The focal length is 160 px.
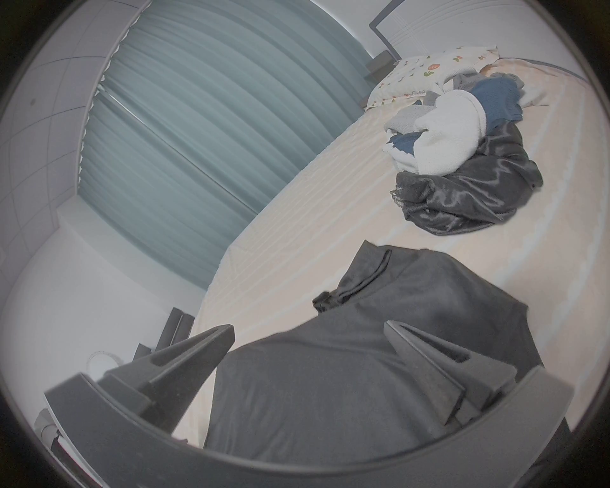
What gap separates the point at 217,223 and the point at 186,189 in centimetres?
48.5

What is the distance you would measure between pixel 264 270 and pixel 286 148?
1.150 m

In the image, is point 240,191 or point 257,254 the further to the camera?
point 240,191

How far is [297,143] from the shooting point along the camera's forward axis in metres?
1.245

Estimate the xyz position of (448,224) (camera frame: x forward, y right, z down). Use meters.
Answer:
(0.166, 0.181, -0.025)

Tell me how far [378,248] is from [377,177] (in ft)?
0.732

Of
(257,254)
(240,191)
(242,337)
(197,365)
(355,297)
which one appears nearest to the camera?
(197,365)

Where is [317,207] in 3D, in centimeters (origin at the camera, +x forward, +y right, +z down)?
(51.6, 4.1, -11.5)

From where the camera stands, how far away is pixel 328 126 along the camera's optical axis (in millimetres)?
1179

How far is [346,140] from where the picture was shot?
0.741 meters

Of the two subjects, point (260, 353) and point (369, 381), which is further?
point (260, 353)

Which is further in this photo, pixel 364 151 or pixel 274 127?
pixel 274 127

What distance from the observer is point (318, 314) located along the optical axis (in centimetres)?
24.6

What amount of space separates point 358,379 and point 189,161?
5.899 ft

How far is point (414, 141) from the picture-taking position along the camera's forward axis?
212 mm

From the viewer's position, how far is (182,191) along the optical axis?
1.378 m

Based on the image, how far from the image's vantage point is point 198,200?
1.465 m

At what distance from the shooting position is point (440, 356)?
0.045 meters

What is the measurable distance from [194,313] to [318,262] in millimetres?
2459

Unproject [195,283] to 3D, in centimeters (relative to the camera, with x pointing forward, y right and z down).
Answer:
(216.1, -163.1, 59.1)

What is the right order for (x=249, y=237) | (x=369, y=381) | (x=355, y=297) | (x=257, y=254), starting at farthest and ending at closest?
(x=249, y=237) > (x=257, y=254) > (x=355, y=297) > (x=369, y=381)

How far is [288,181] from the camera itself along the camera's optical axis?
1.434m

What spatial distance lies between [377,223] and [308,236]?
205 millimetres
